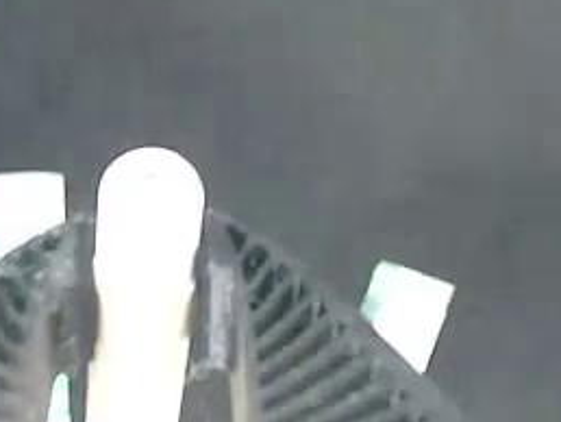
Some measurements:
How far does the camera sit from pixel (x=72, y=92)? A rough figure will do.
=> In camera coordinates, pixel (x=72, y=92) has a depth of 253 mm.
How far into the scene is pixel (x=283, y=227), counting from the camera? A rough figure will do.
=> The camera's distance to pixel (x=283, y=227) comes out to 267 mm.
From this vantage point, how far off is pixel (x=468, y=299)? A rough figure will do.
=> From the lens, pixel (x=468, y=299) is about 278 mm away.
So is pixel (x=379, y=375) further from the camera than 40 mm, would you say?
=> Yes
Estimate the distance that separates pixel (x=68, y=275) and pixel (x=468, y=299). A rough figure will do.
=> The distance from pixel (x=68, y=275) to pixel (x=468, y=299) is 172 mm.
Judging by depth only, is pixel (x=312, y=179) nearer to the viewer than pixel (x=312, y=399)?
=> No
